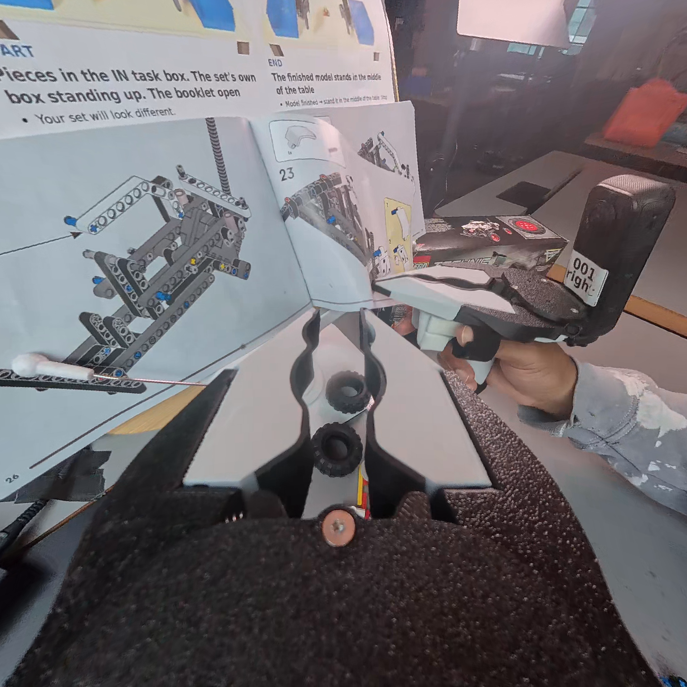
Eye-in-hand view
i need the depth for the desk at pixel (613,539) approx. 11.4 in
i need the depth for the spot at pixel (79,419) approx. 5.5 in
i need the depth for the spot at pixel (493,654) approx. 1.5 in
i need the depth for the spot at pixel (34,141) approx. 4.5 in
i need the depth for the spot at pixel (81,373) approx. 4.9 in
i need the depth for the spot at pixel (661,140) approx. 79.8 in
